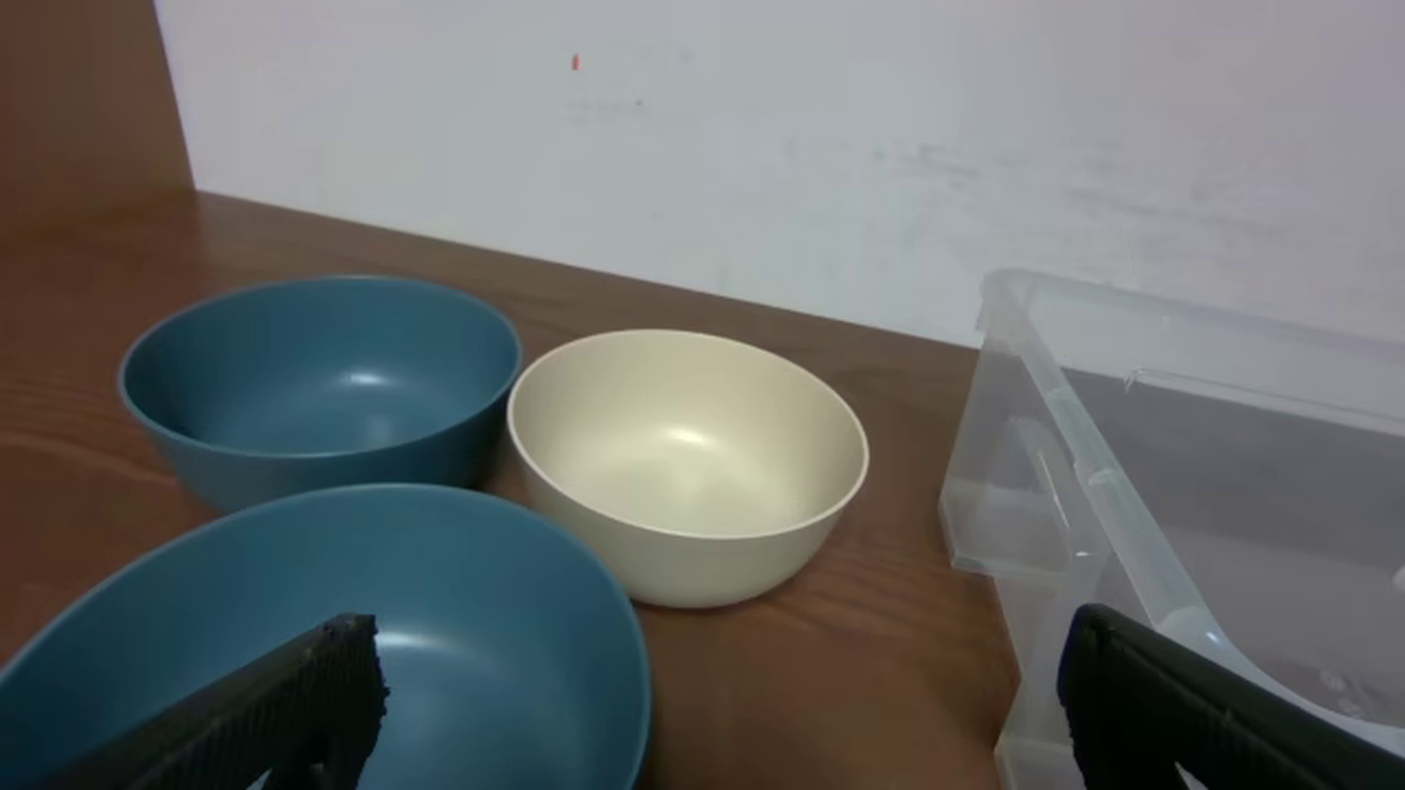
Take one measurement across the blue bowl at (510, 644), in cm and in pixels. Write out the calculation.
Actual size: about 16.5 cm
Edge pixels: (36, 637), (639, 637)
Apparent size = 639 - 36 = 603 px
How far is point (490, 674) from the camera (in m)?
0.263
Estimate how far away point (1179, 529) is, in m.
0.432
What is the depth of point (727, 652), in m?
0.303
